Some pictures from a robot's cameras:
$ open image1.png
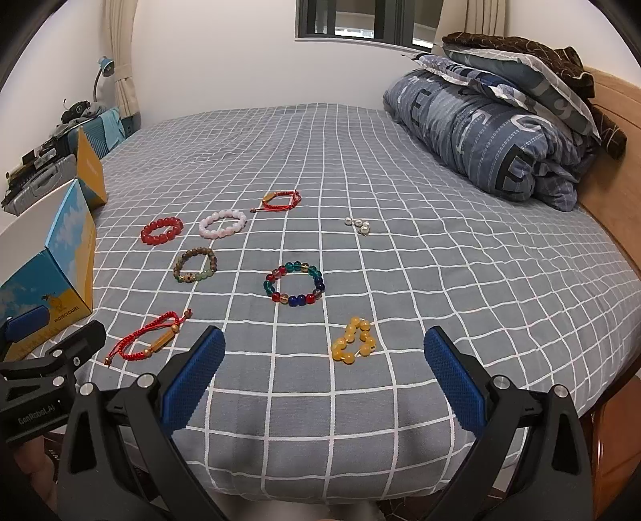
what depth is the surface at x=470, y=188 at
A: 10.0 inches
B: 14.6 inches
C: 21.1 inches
C: 21.1 inches
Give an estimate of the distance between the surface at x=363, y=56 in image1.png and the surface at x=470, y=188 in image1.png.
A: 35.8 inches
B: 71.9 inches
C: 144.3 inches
A: 35.8 inches
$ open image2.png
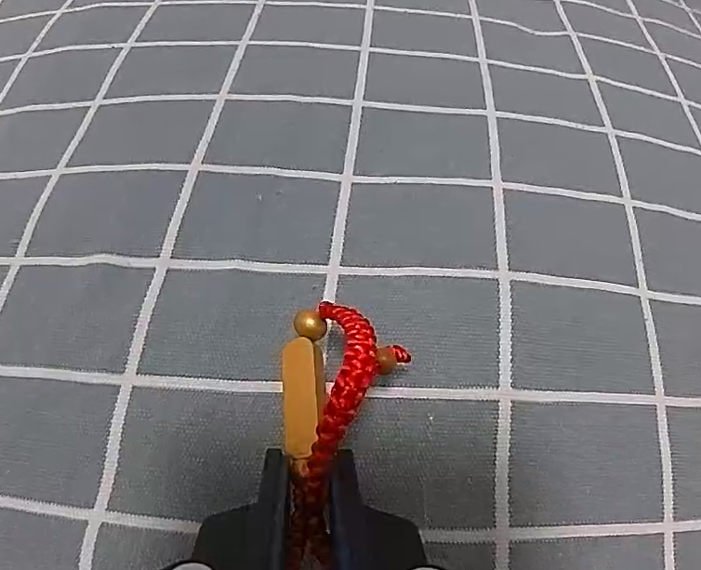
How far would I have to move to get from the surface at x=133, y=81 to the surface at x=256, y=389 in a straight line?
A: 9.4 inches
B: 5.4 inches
B: 5.4 inches
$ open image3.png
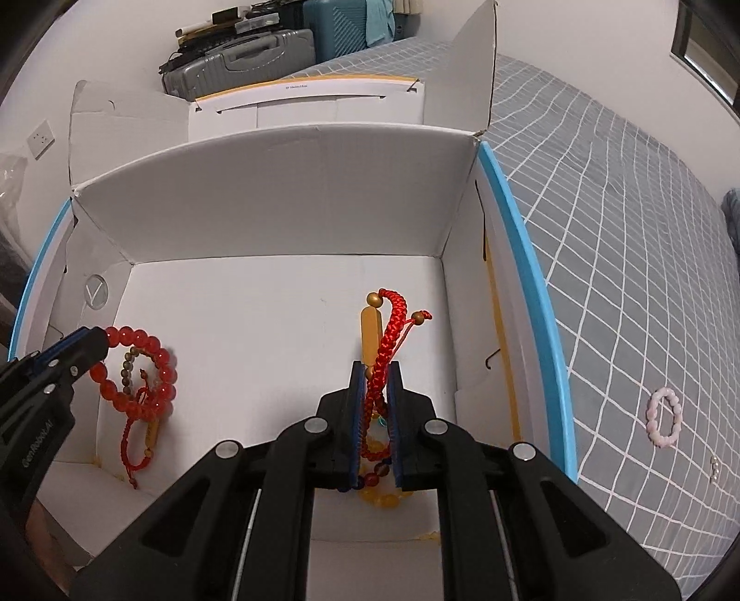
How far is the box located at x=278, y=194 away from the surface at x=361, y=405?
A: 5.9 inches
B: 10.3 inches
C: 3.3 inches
A: 5.9 inches
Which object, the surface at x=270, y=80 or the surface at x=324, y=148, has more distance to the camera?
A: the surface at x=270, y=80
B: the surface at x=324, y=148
A: the surface at x=270, y=80
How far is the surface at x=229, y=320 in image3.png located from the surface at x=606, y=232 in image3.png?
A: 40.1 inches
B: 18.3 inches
B: 18.3 inches
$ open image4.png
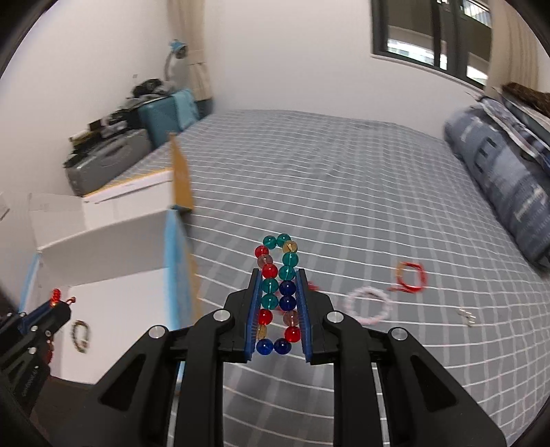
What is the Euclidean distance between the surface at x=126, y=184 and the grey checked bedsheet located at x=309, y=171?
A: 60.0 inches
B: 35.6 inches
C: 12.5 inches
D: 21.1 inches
D: 21.1 inches
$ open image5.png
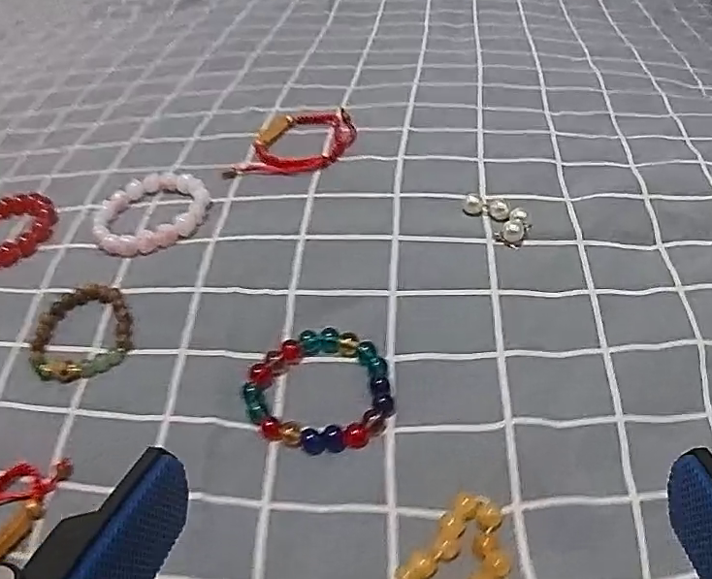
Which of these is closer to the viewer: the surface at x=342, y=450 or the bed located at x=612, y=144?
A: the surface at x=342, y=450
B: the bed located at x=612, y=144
A: the surface at x=342, y=450
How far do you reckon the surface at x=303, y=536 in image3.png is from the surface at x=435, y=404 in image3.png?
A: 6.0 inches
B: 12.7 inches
A: 6.0 inches
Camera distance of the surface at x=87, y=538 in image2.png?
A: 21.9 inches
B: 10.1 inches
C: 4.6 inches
C: 4.6 inches
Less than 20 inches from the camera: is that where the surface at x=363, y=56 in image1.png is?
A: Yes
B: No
B: No
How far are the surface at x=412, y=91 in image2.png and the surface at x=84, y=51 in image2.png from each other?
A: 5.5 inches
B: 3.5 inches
A: 5.5 inches
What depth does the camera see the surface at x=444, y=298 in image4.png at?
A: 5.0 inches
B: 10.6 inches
B: 10.6 inches
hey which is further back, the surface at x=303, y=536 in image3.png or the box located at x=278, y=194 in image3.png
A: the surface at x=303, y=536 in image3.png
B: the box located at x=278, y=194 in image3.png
B: the box located at x=278, y=194 in image3.png
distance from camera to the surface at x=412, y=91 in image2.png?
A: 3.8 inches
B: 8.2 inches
B: 8.2 inches
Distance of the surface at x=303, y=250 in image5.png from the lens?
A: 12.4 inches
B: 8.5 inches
A: 12.4 inches
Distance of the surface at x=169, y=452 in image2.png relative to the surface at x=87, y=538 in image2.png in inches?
1.2 inches
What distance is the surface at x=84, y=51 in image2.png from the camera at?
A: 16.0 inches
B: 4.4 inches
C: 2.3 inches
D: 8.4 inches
D: 8.4 inches
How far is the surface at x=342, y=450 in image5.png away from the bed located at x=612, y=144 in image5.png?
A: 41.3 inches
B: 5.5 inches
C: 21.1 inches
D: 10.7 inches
D: 10.7 inches
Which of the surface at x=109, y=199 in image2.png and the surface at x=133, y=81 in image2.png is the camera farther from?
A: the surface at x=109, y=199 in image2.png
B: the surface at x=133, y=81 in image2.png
B: the surface at x=133, y=81 in image2.png
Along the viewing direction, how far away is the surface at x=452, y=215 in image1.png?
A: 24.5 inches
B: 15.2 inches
B: 15.2 inches
